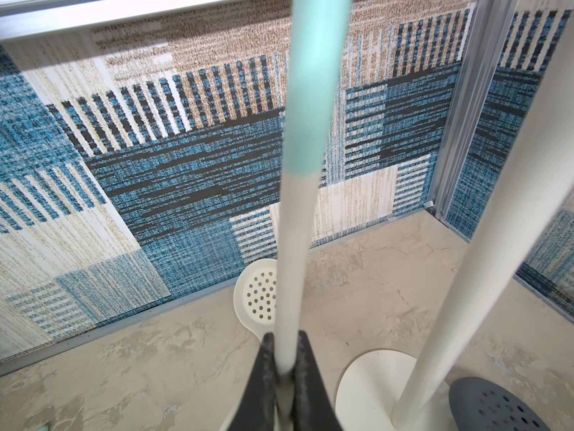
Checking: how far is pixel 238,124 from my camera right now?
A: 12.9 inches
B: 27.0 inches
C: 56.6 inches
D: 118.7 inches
A
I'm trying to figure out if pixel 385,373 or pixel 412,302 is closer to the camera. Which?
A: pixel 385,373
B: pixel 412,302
A
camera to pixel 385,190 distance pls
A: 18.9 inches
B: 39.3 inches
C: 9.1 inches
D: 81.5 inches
A
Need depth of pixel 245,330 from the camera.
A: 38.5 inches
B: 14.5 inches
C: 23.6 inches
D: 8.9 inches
B
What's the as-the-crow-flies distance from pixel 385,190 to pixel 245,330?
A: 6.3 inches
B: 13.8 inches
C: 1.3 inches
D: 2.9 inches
B
